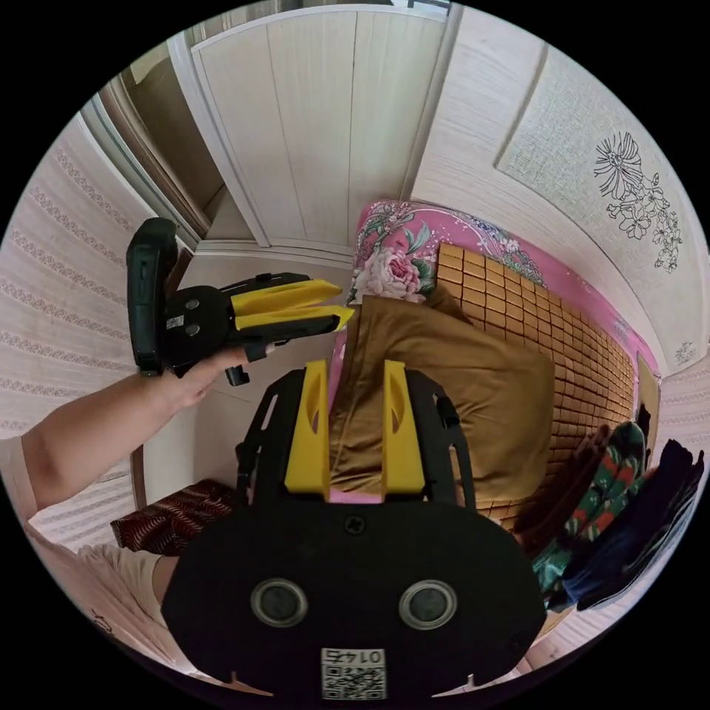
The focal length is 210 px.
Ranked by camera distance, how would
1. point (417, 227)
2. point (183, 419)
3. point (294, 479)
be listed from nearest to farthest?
point (294, 479)
point (417, 227)
point (183, 419)

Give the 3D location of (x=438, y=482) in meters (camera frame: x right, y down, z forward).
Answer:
(0.028, 0.040, 0.058)

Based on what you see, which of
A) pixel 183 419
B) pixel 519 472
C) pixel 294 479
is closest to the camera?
pixel 294 479

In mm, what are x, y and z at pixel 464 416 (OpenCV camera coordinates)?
(145, 72, 242)

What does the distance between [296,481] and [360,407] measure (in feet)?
0.614

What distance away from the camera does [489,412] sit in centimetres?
24.3

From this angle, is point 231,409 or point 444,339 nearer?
point 444,339

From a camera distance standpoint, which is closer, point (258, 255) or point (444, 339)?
point (444, 339)

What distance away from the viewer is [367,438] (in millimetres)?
241

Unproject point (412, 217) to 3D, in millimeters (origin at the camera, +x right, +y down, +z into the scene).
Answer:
(106, -256, 313)

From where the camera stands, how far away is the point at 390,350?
0.254 m

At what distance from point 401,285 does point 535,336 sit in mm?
262

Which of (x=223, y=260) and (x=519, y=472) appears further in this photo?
(x=223, y=260)

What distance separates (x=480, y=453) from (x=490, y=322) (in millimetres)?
198

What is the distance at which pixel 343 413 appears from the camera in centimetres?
24.6

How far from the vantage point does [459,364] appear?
0.247 meters

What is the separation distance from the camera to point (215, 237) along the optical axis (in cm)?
86.7

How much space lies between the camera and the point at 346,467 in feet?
0.777

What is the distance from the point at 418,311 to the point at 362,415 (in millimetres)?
149

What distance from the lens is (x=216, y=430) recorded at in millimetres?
763

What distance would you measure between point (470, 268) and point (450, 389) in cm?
21.1

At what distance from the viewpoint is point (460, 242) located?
313mm

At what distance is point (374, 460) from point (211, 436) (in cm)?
86.7
